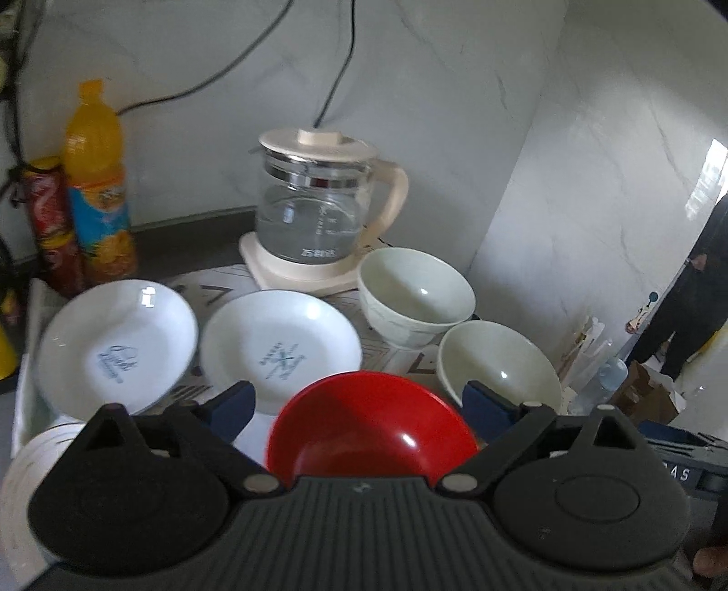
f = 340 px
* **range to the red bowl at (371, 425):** 30 cm.
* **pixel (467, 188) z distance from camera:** 87 cm.
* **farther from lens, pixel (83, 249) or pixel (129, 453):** Pixel (83, 249).
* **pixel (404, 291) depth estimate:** 50 cm.
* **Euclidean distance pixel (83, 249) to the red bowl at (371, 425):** 43 cm.
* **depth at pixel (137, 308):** 37 cm.
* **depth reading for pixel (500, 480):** 6 cm.
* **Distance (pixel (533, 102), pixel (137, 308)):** 106 cm.
